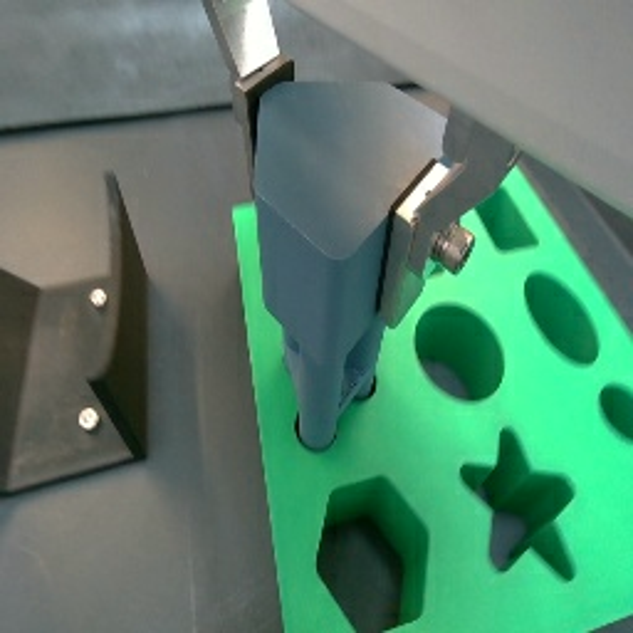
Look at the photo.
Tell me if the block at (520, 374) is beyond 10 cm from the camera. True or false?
true
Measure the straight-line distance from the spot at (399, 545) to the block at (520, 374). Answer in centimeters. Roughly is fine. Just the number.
10
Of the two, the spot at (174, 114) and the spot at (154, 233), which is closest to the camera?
spot at (154, 233)
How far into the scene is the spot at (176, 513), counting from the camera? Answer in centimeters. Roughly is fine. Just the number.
23
